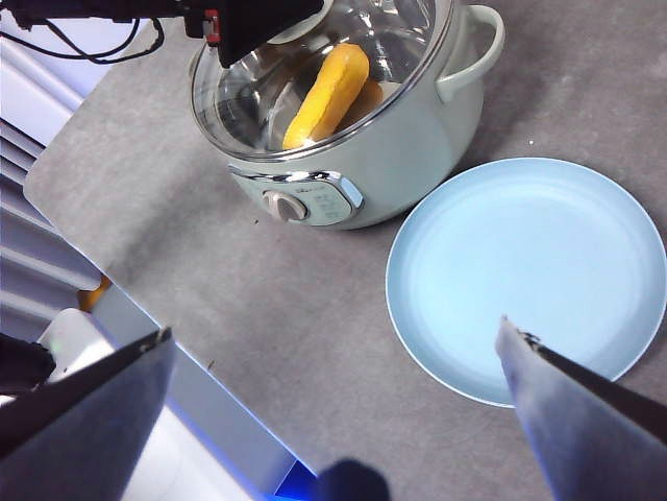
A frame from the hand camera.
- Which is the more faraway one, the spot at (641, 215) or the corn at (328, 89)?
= corn at (328, 89)
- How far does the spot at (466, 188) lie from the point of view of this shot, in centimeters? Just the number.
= 41.1
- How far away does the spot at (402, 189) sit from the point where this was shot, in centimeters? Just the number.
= 39.3
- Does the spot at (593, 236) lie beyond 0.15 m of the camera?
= yes
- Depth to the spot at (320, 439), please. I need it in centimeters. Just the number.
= 38.7
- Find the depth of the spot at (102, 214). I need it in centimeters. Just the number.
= 63.5
